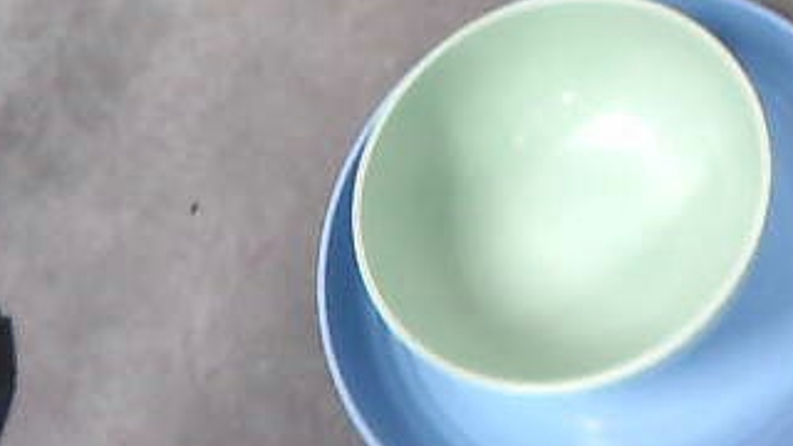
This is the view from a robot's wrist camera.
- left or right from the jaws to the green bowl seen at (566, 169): Right.
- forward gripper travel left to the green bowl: 26.3 centimetres.
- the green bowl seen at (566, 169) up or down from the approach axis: Down.
